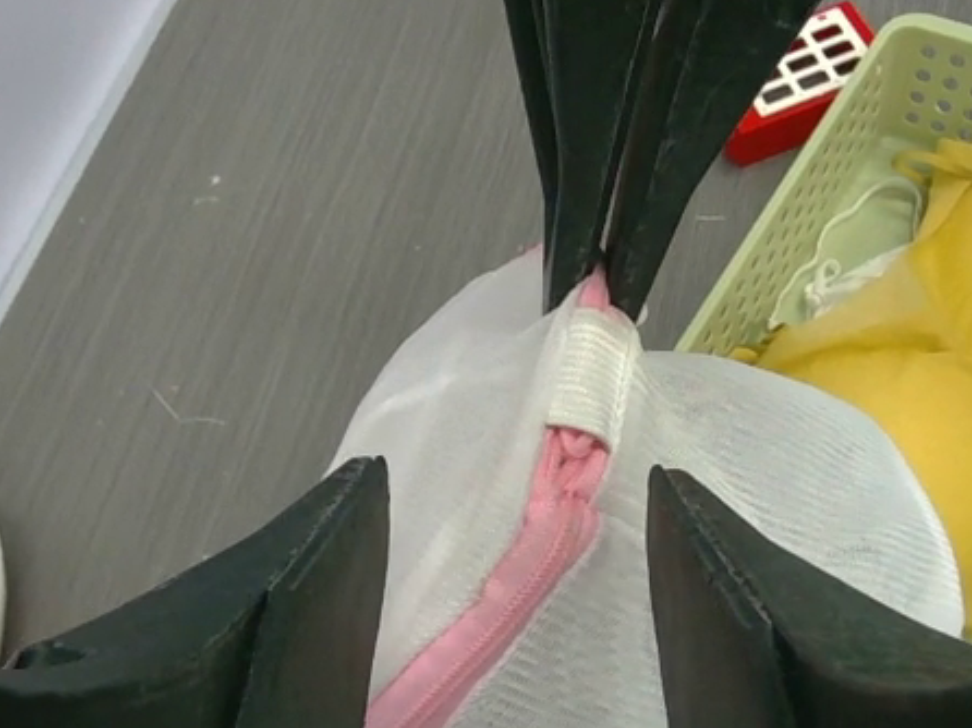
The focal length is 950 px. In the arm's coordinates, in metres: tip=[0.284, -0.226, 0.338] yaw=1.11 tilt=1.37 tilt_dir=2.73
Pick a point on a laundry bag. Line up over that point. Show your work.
Laundry bag: pixel (526, 417)
Spot straight below the gripper: (526, 502)
Offset right in the image: about 0.000 m
Offset up in the image: about 0.016 m
Image right, in the arm's axes = (cos(yaw), sin(yaw)) = (cos(1.11), sin(1.11)) = (0.445, 0.896)
Image up, in the arm's axes = (-sin(yaw), cos(yaw)) = (-0.896, 0.445)
Move = offset right * image right + offset up * image up = 0.000 * (0.445, 0.896) + 0.016 * (-0.896, 0.445) = (-0.014, 0.007) m
Goal = tip + move = (0.284, -0.226) + (-0.014, 0.007) = (0.270, -0.219) m
Distance to move = sqrt((-0.014)^2 + 0.007^2) = 0.016 m
Lined up before moving (within 0.02 m)? 0.016 < 0.02, so yes
